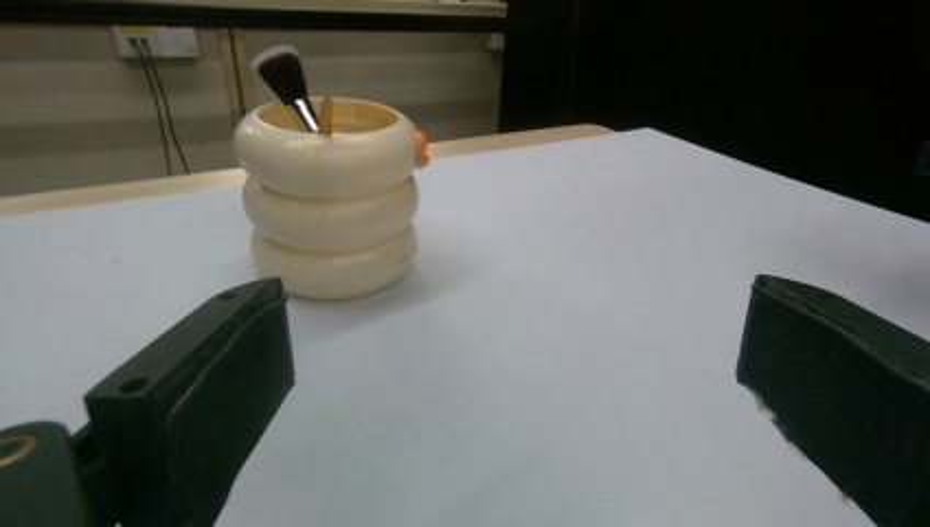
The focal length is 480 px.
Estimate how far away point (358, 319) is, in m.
0.275
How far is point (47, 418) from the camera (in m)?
0.203
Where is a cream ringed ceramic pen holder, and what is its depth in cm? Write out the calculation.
Location: (330, 196)
Edge pixels: (244, 201), (417, 195)
Apparent size = sqrt((417 - 244)**2 + (201 - 195)**2) = 173 px
True size ~ 9.6 cm
Depth = focal length * true size / apparent size = 480 * 9.6 / 173 = 26.6 cm
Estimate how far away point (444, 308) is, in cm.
29.1
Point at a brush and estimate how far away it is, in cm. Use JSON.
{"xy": [275, 62], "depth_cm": 26.8}
